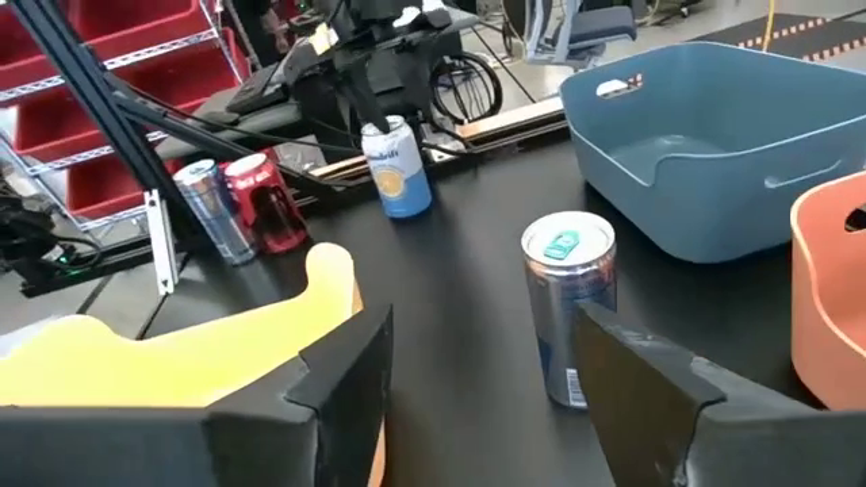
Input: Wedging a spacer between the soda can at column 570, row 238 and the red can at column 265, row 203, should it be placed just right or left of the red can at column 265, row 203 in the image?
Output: right
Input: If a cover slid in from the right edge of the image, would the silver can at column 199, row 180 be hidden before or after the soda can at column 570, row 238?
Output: after
